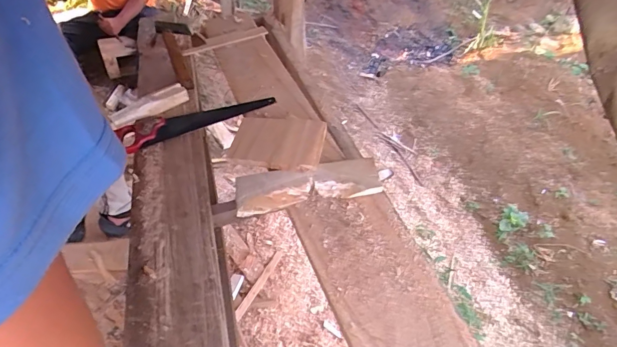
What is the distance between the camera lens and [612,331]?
1836 millimetres

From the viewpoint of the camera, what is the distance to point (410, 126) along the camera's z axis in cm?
256.0

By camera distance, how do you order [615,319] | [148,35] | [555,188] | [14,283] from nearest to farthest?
[14,283], [148,35], [615,319], [555,188]

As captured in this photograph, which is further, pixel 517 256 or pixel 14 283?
pixel 517 256

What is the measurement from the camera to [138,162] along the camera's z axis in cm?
88.4

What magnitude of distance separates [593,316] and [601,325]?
0.05 metres

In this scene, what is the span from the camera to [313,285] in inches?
58.90

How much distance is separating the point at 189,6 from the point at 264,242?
1.91 metres

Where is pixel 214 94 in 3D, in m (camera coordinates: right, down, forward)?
(-0.557, -0.465, 2.332)

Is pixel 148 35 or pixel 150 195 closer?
pixel 150 195

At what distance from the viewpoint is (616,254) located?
2.05 m

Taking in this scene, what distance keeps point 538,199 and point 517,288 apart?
1.744ft

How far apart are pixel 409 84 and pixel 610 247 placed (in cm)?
152.3

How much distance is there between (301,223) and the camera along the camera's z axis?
762 mm

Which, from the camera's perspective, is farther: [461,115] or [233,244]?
[461,115]

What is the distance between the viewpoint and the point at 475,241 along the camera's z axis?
2.16 metres

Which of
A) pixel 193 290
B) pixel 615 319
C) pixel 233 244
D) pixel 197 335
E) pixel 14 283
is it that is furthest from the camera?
pixel 615 319

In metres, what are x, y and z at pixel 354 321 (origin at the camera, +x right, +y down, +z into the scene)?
(0.073, 0.235, 0.623)

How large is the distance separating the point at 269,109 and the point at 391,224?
427mm

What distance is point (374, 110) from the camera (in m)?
2.68

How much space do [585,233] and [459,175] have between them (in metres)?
0.70

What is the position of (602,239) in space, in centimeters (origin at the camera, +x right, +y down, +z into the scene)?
(157.2, 35.1, 210.4)

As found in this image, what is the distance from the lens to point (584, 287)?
1970mm
